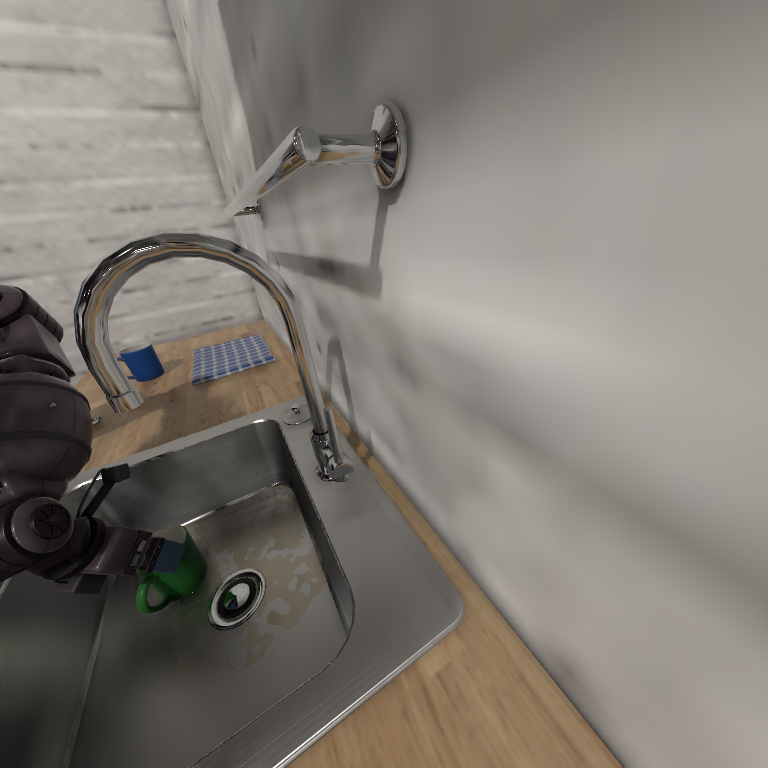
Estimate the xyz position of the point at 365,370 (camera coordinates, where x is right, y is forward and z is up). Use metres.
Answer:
(-0.026, 0.412, 0.019)

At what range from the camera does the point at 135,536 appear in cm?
40.2

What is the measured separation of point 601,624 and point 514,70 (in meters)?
0.301

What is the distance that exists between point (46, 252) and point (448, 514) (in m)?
1.458

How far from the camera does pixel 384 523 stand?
0.392 metres

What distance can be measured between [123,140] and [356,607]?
4.782 ft

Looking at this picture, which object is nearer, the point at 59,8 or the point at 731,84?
the point at 731,84

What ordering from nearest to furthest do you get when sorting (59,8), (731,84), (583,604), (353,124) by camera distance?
(731,84) < (583,604) < (353,124) < (59,8)

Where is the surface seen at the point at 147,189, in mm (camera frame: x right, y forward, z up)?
(-819, 1032, 673)

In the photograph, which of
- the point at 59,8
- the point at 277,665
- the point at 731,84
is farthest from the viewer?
the point at 59,8

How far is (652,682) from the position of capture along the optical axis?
16.7 centimetres

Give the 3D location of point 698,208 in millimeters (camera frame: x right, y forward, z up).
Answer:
(100, 94, 56)

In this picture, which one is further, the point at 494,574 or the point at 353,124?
the point at 494,574

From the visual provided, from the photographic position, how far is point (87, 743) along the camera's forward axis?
0.367 m

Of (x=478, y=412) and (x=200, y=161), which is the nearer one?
(x=478, y=412)

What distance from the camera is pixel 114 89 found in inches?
36.02

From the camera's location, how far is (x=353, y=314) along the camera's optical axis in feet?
1.257

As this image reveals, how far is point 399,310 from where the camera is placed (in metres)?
0.278

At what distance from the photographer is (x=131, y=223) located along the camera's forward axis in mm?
1045

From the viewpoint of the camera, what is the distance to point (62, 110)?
0.883 meters

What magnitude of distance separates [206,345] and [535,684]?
4.098 ft

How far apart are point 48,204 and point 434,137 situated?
4.563 ft

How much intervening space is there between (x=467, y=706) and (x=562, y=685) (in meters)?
0.080
